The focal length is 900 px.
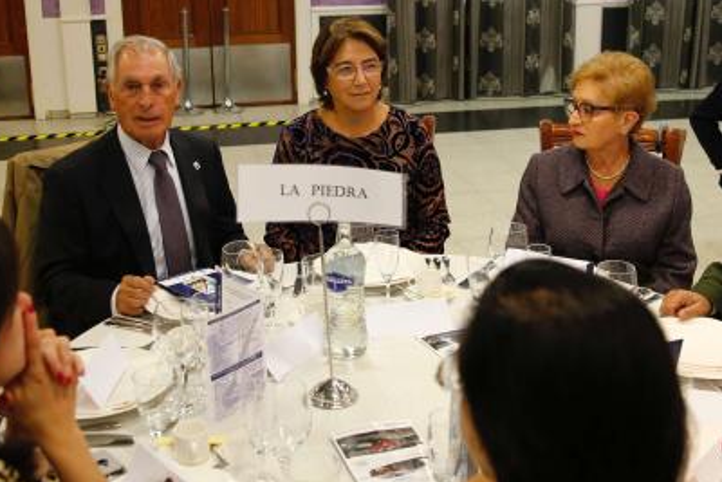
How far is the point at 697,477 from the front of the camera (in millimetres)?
1542

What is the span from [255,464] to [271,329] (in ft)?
1.92

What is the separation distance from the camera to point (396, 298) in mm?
2412

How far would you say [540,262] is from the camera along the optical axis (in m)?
1.03

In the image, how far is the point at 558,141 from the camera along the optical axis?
135 inches

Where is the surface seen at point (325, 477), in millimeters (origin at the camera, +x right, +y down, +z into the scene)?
(-58, 402, 1594)

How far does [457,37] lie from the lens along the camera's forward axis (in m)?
8.51

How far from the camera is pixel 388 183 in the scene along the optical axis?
207cm

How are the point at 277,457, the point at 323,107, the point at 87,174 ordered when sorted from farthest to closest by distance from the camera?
the point at 323,107 > the point at 87,174 > the point at 277,457

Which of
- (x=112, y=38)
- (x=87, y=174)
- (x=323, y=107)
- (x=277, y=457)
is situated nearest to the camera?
(x=277, y=457)

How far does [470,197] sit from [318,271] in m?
3.47

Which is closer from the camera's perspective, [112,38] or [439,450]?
[439,450]

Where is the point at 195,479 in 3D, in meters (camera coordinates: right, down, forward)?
(-0.27, 0.39, 1.53)

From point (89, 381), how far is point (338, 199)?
653 mm

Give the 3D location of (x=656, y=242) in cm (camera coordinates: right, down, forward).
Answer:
(90, 1, 271)

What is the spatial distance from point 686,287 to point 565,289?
1.91 m

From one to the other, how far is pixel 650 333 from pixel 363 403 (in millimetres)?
1017

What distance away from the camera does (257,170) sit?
2.10m

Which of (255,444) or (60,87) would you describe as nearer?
(255,444)

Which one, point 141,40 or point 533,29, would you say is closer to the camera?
point 141,40

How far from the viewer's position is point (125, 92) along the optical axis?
8.67ft

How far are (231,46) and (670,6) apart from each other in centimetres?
435

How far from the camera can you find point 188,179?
281 centimetres
